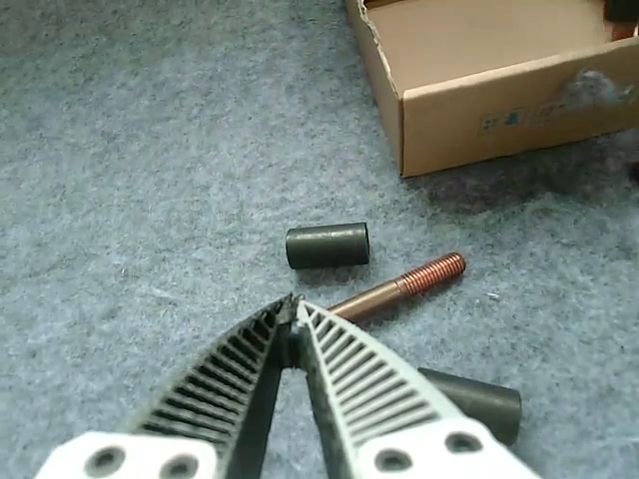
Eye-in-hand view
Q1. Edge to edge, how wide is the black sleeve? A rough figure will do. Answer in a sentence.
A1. It's about 2 cm across.

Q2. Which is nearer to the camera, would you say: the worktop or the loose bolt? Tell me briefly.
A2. The loose bolt, I think.

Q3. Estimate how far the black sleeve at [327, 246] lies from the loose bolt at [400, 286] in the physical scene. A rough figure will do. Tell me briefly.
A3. Around 3 cm, point to point.

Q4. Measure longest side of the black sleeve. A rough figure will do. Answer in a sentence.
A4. It comes to about 3 cm.

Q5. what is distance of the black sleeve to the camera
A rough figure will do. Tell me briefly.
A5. 19 cm or so.

